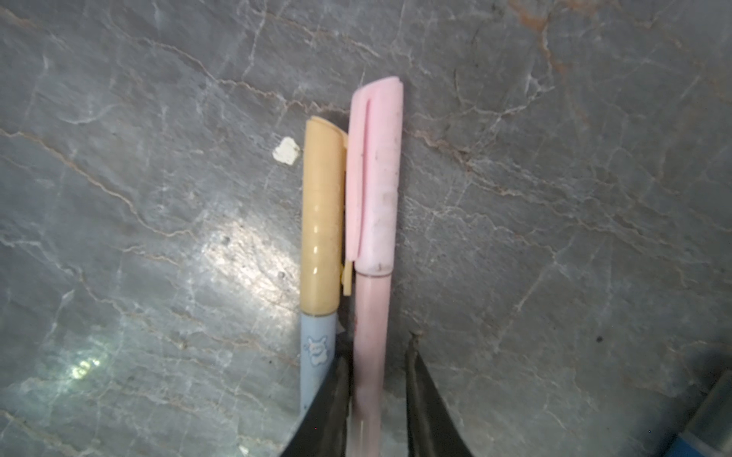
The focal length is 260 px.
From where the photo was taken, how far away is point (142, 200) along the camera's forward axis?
0.294 feet

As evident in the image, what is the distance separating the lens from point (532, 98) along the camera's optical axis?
9.0cm

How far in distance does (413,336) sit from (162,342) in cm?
9.3

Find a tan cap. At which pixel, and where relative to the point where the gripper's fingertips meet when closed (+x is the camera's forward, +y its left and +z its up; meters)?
[323,221], offset (-0.014, 0.015, 0.050)

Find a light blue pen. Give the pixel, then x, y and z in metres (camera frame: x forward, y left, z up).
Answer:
(317,356), at (0.086, 0.019, -0.043)

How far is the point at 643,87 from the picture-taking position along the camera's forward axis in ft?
0.297

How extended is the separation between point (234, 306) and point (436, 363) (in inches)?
3.05

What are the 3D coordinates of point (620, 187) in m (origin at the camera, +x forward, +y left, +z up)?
(0.094, -0.088, 0.011)

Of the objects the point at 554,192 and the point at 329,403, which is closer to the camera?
the point at 329,403

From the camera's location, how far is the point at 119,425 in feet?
0.320

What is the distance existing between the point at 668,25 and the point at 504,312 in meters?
0.109

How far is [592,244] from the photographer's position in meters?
0.095

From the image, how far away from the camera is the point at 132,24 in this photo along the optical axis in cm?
8.4

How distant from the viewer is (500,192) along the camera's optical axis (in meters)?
0.092

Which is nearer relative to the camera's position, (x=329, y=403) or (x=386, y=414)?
(x=329, y=403)

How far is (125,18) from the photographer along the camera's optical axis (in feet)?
0.276

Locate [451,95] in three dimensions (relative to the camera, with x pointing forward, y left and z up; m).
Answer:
(0.089, -0.026, 0.040)

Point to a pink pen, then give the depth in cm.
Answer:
[371,317], 8.4 cm

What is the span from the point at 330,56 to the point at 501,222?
0.080 meters

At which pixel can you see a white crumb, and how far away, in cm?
(285, 151), 8.9 cm

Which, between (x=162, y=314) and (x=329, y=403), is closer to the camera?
(x=329, y=403)
